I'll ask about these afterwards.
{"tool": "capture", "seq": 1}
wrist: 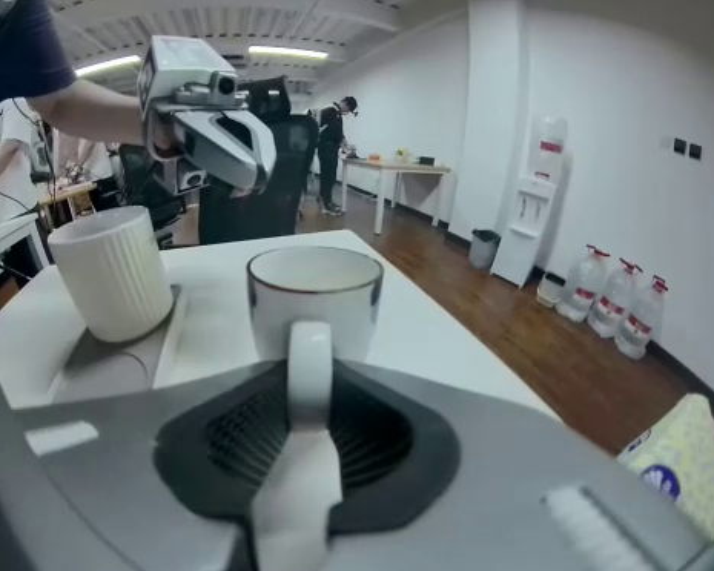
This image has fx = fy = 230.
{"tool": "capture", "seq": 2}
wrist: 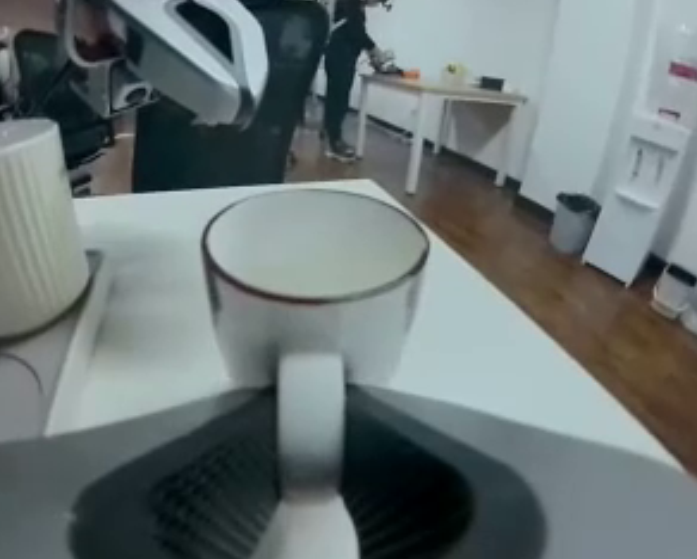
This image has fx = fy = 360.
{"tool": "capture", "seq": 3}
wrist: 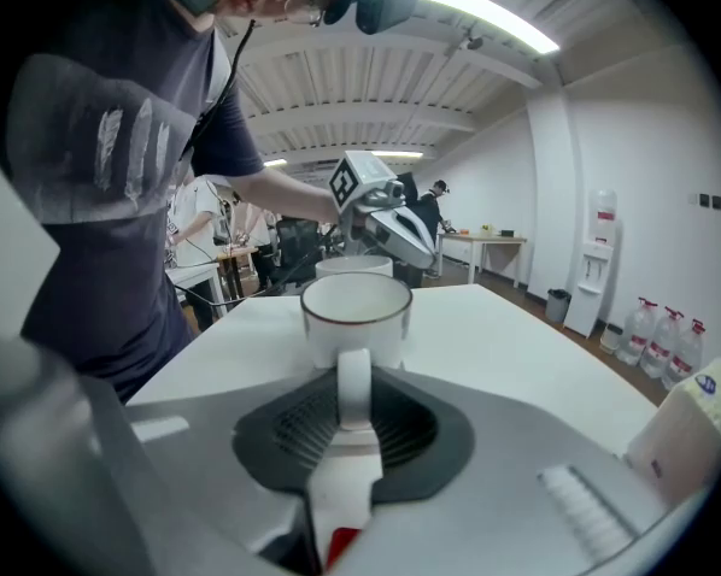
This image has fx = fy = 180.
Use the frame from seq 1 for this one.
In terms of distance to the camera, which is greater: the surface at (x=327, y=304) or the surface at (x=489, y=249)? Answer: The surface at (x=489, y=249).
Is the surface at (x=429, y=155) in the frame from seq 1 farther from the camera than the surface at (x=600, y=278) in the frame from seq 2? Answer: Yes.
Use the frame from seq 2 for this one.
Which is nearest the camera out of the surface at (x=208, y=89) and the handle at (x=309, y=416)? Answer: The handle at (x=309, y=416).
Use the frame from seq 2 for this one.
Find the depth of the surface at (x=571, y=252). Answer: 1.73 meters.
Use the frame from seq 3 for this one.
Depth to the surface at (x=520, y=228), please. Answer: 1.79 meters.
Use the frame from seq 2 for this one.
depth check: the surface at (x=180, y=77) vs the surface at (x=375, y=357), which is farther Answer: The surface at (x=180, y=77).
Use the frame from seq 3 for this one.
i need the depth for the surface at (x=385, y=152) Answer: 3.18 meters.
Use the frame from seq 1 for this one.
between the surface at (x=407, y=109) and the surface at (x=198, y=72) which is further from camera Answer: The surface at (x=407, y=109).
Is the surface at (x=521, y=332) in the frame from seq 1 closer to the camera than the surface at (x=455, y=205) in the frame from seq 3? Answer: Yes.
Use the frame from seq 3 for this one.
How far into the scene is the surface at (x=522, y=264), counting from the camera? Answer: 1.84 meters.
